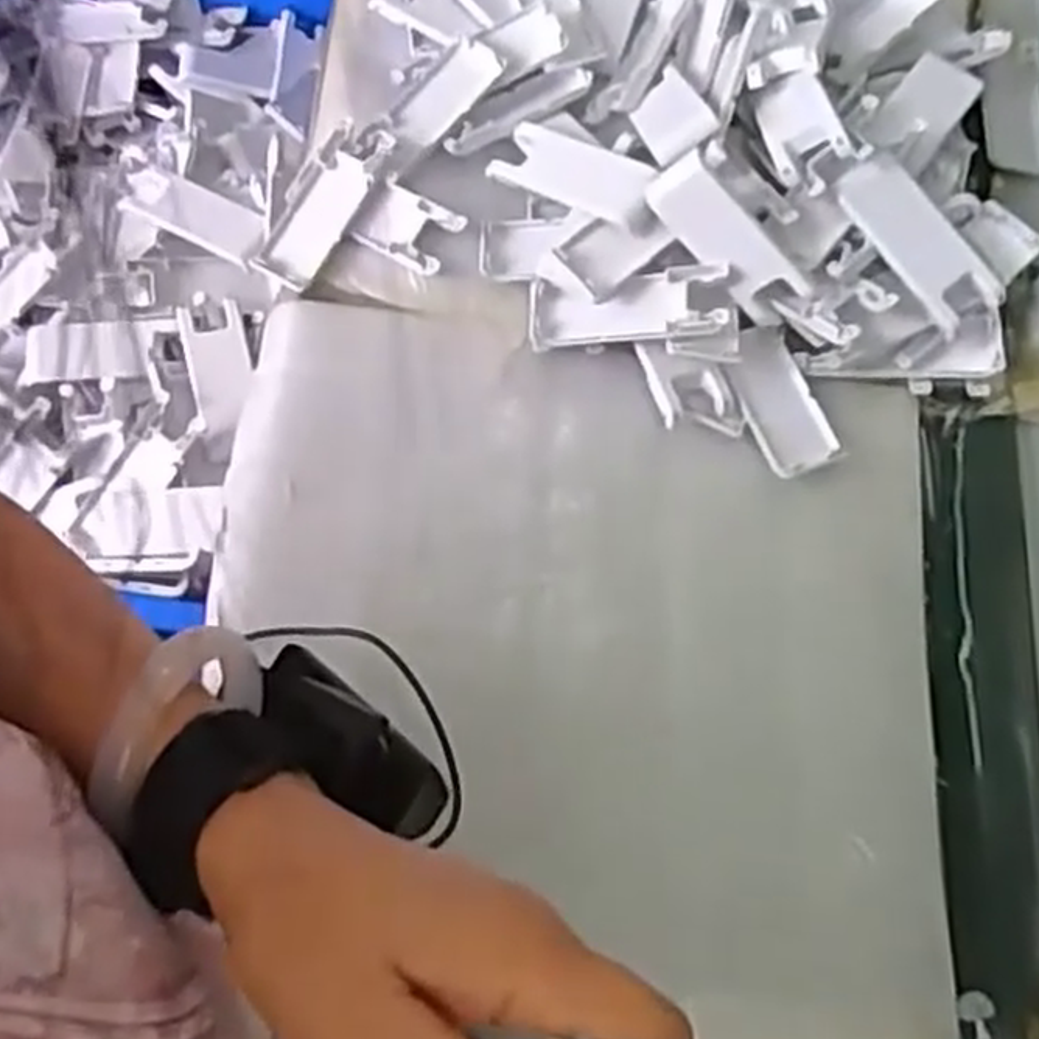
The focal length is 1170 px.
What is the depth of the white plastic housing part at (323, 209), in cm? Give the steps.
Edge pixels: (375, 124), (275, 282)
Real span: about 10.9 cm
Span in pixels = sqrt((375 - 275)^2 + (282 - 124)^2) = 187 px
Distance from the camera = focal length * real span / span in pixels = 1170 * 10.9 / 187 = 68.2 cm
